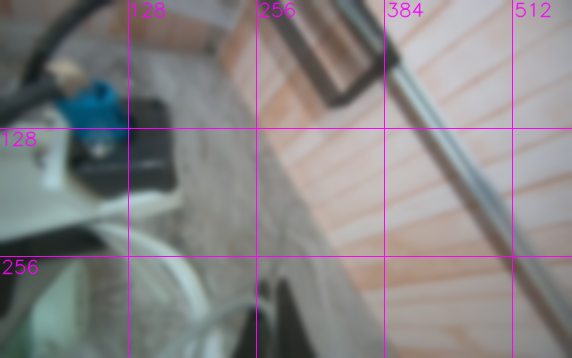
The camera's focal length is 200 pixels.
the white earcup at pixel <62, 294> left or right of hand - left
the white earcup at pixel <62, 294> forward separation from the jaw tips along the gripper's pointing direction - 0.065 m
